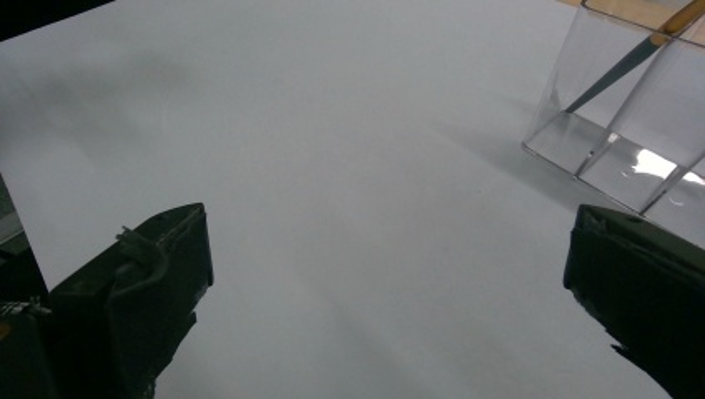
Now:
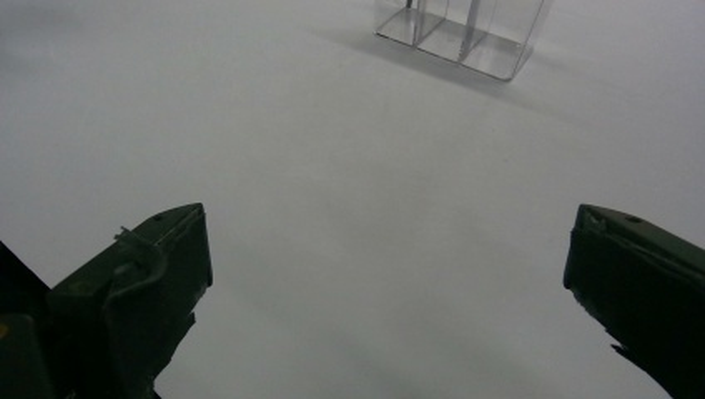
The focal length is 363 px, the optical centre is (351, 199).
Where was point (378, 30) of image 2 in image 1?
[527, 142]
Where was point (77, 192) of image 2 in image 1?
hidden
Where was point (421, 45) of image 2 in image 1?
[585, 175]
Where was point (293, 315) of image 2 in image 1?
out of view
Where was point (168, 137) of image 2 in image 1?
[268, 260]
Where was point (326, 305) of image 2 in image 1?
out of view
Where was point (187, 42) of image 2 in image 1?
[299, 125]
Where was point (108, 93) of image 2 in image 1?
[211, 184]
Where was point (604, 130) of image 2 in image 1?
out of view
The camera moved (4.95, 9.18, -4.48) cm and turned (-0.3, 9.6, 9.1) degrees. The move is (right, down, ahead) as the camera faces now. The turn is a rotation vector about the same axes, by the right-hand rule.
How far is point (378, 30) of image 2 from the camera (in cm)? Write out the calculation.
In image 1: (527, 142)
Lens distortion: small
With the camera's turn undone = (527, 142) rotated by (0.3, -9.6, -9.1) degrees = (447, 123)
Shift in y = 123 - 30 = 93 px
Pixels from centre = 123 - 199 = -76 px
Depth = (focal length · move down - pixels from centre · move ahead) / shift = (363 · 9.18 - (-76) · (-4.48)) / 93 = (3332.34 - 340.48) / 93 = 2991.86 / 93 = 32.2 cm
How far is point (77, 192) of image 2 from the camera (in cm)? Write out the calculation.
In image 1: hidden, so can't triangulate
Depth by eye ≈ 23.1 cm
